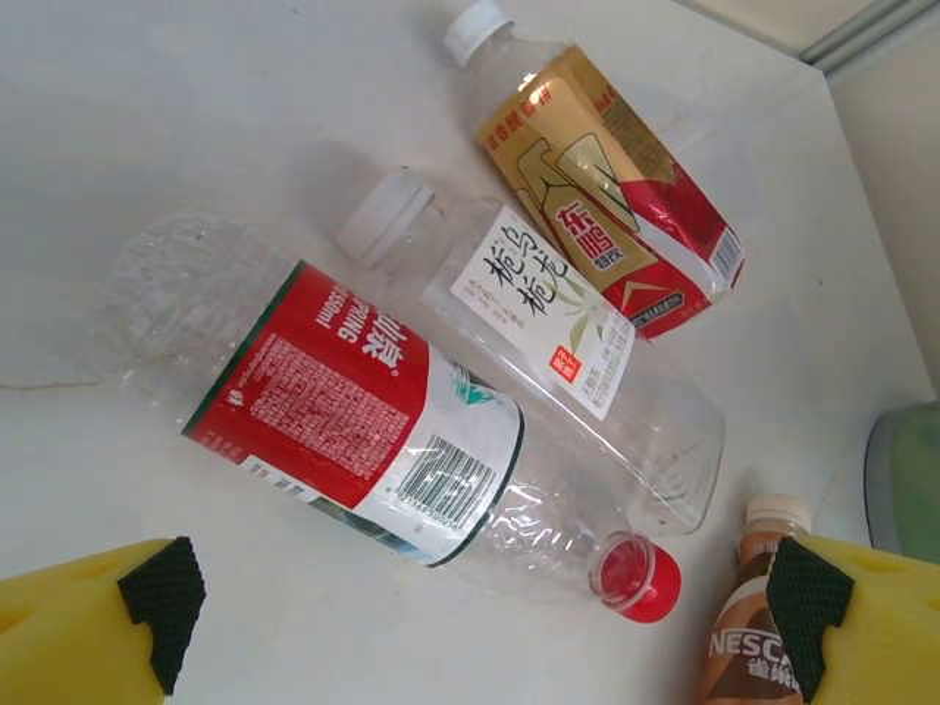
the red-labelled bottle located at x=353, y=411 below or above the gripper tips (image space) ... Above.
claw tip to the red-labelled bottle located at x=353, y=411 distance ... 8.2 cm.
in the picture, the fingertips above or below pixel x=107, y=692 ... Above.
